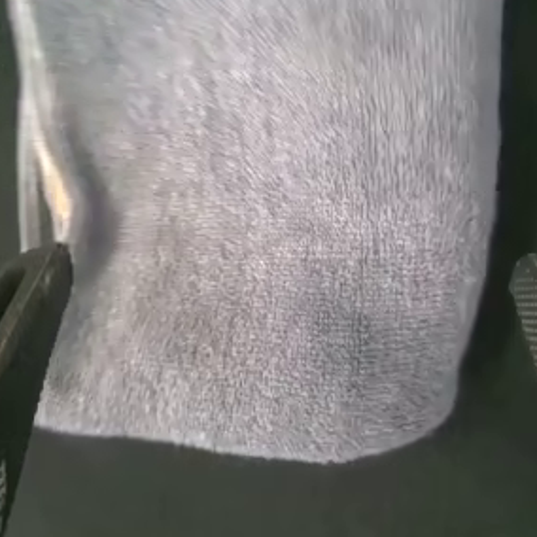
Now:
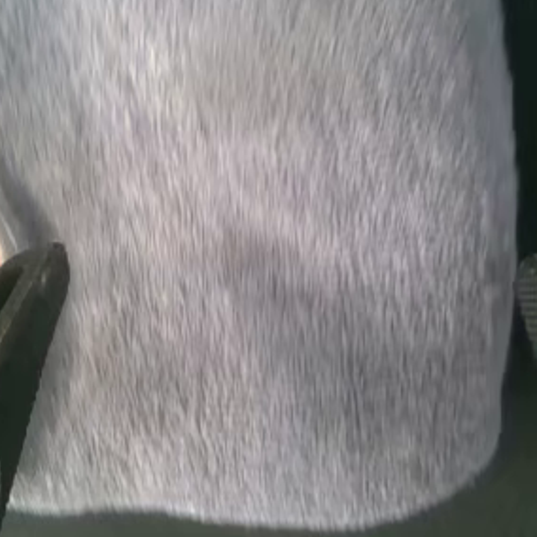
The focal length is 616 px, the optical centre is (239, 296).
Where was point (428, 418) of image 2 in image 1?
[411, 372]
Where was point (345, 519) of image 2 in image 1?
[331, 451]
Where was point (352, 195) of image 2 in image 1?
[382, 190]
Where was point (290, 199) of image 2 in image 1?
[331, 188]
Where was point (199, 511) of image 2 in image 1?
[208, 439]
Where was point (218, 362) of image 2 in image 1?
[248, 312]
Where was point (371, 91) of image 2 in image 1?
[410, 115]
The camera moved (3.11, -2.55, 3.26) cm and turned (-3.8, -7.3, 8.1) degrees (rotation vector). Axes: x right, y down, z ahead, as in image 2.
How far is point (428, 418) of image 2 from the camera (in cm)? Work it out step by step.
Match in image 1: (411, 372)
Lens distortion: small
Corrected for the turn = (411, 372) rotated by (3.8, 7.3, -8.1) degrees = (505, 302)
Disparity in y = 302 - 418 = -116 px
Pixels from centre = 302 - 296 = 6 px
Depth = (focal length × move down - pixels from centre × move ahead) / disparity = (616 × (-2.55) - 6 × 3.26) / (-116) = (-1570.8 - 19.56) / (-116) = -1590.36 / (-116) = 13.7 cm
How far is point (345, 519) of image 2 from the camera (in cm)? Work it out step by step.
Match in image 1: (331, 451)
Lens distortion: small
Corrected for the turn = (331, 451) rotated by (3.8, 7.3, -8.1) degrees = (430, 392)
Disparity in y = 392 - 519 = -127 px
Pixels from centre = 392 - 296 = 96 px
Depth = (focal length × move down - pixels from centre × move ahead) / disparity = (616 × (-2.55) - 96 × 3.26) / (-127) = (-1570.8 - 312.96) / (-127) = -1883.76 / (-127) = 14.8 cm
